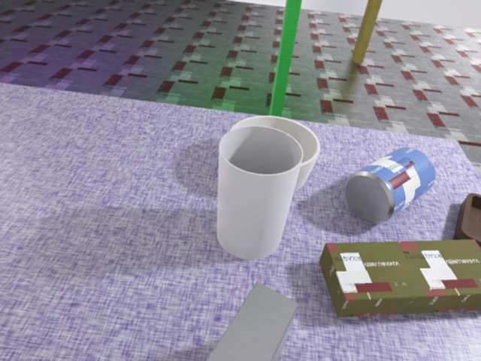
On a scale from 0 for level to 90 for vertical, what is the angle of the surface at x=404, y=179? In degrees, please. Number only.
33
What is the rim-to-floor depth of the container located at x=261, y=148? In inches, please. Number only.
5.1
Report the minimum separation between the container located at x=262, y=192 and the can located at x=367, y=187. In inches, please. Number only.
4.1
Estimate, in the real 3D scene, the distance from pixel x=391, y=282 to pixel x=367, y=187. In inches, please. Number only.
5.1
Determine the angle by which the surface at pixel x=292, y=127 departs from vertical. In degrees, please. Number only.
6
